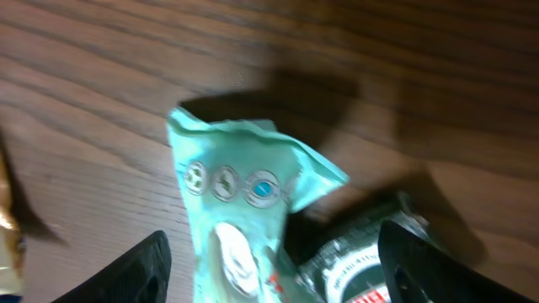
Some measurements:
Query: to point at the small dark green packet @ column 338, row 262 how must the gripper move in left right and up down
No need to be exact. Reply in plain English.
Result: 33 mm to the right and 28 mm down.
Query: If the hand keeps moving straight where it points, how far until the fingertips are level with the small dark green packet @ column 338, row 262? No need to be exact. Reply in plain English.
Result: 21 mm along the approach axis.
